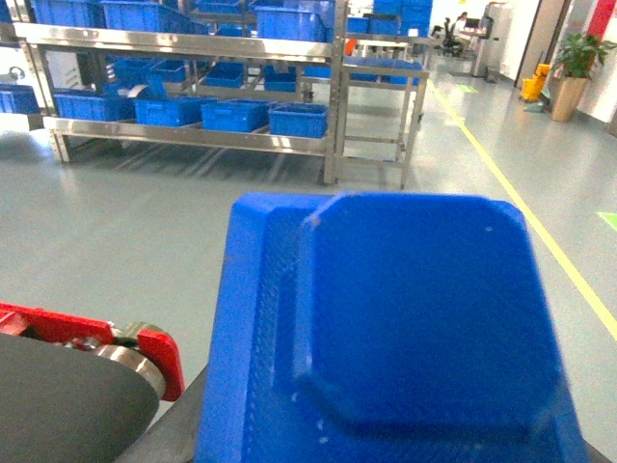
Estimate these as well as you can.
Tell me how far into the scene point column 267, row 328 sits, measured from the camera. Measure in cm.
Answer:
around 6.4 cm
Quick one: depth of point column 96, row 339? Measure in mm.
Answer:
around 399 mm
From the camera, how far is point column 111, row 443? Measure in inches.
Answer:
around 12.4 in
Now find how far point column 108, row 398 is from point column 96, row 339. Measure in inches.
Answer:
around 3.5 in
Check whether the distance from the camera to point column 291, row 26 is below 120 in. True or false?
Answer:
true
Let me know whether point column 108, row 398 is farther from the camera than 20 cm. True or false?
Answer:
true
